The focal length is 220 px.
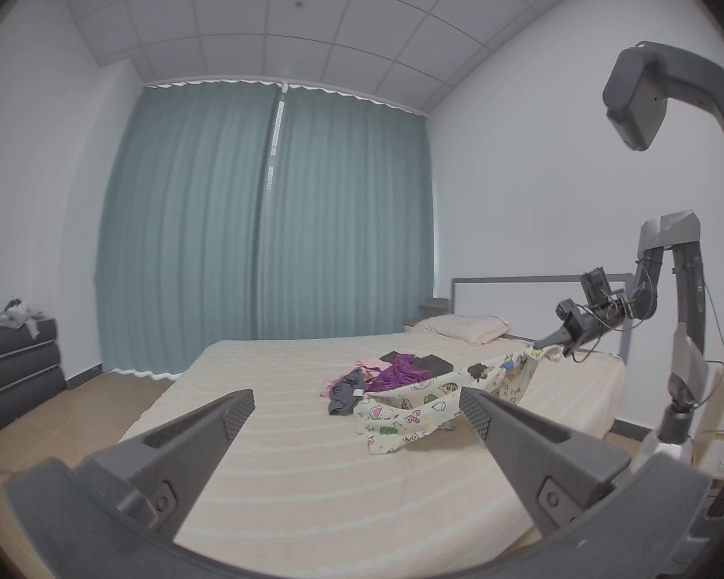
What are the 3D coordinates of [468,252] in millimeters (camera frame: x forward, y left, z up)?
(1863, -960, 328)

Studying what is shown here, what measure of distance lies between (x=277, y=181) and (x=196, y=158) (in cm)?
80.2

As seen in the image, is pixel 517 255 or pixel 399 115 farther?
pixel 399 115

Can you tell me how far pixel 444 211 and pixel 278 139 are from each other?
1.781m

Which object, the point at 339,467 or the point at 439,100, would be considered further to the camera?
the point at 439,100

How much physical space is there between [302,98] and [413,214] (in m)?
1.704

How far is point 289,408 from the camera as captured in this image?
63.7cm

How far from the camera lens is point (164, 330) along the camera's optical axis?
1.455 metres

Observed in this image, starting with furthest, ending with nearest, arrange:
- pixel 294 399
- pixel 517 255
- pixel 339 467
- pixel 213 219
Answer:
pixel 213 219
pixel 517 255
pixel 294 399
pixel 339 467

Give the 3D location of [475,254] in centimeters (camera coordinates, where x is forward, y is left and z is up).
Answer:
(177.8, -99.0, 30.1)

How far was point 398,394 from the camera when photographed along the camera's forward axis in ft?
1.752

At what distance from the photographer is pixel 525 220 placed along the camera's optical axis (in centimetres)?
130.4

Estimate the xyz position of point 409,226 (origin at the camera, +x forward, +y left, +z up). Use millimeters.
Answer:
(2201, -493, 651)

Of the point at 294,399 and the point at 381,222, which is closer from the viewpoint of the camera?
the point at 294,399

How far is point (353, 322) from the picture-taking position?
2.017 metres

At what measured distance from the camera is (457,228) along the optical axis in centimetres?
196.6

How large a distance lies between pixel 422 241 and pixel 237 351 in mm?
1971

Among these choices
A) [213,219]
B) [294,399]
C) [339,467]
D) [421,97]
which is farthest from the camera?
[421,97]

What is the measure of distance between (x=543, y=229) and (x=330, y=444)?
1649mm

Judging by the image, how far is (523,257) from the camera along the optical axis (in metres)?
1.336

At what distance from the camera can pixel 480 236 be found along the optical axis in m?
1.715

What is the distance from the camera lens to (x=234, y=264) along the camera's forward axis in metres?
1.648

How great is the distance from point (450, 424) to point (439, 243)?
1.992 metres
